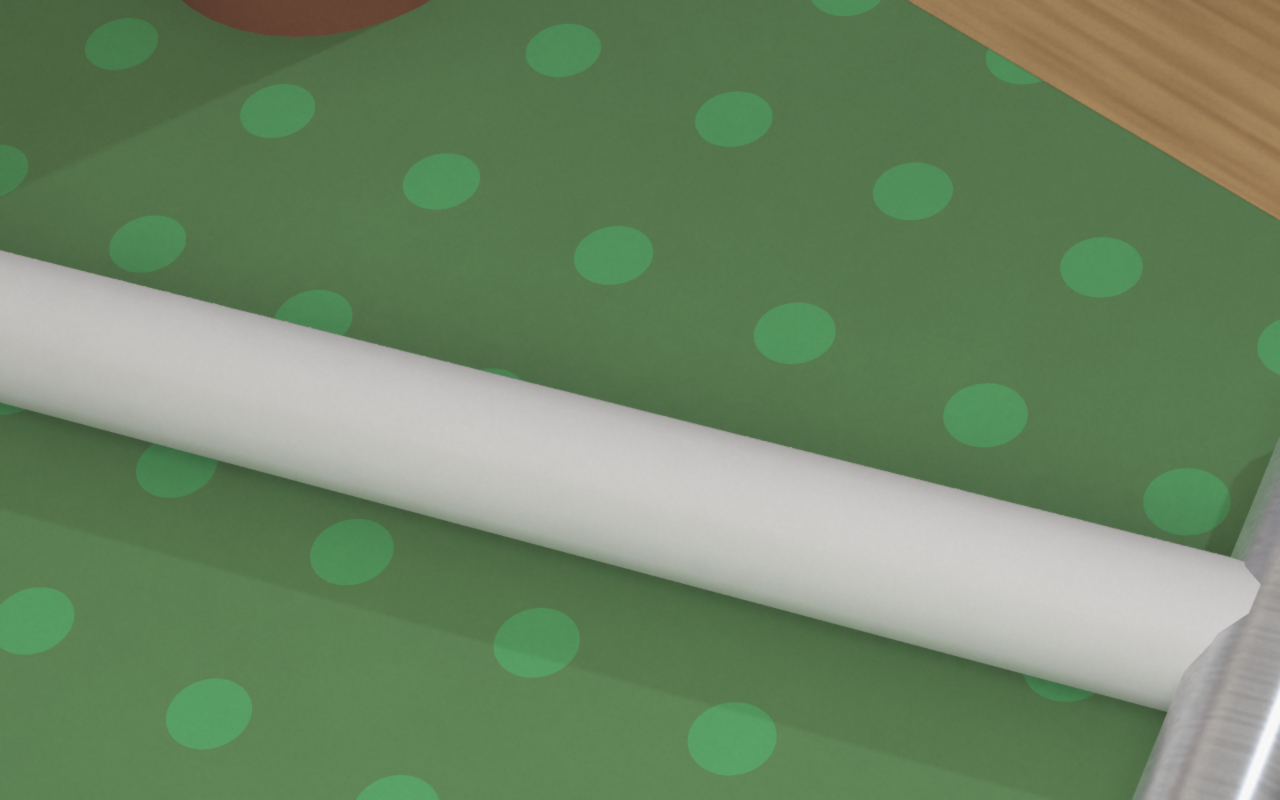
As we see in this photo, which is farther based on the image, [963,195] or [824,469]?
[963,195]

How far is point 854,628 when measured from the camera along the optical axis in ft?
1.908

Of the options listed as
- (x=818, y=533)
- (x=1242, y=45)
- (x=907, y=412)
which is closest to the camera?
(x=818, y=533)

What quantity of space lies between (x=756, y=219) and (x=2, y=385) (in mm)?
130

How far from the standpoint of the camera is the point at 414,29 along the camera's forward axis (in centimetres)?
69.3

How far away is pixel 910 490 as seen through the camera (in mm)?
576

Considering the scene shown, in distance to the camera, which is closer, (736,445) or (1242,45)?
(736,445)

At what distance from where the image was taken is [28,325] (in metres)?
0.622

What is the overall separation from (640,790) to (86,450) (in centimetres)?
12.1

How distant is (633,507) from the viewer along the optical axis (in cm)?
58.5

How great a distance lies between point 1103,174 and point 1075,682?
0.377 ft

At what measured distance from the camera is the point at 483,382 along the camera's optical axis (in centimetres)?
60.1

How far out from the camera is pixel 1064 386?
0.619 m

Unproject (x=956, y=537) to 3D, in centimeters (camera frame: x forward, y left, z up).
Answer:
(56.8, -4.7, -2.1)

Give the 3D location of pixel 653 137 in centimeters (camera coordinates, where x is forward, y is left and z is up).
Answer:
(66.7, -0.2, 4.6)

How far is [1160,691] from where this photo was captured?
0.560 metres

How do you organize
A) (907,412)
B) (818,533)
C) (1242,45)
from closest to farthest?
1. (818,533)
2. (907,412)
3. (1242,45)

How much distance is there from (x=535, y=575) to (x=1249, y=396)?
118mm

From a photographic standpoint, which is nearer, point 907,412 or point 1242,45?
point 907,412

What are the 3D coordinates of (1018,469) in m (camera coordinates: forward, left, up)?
(0.609, -0.060, -0.011)

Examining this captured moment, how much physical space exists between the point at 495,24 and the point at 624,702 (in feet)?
0.514

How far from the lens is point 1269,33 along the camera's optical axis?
2.185ft

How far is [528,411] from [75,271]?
0.087 metres
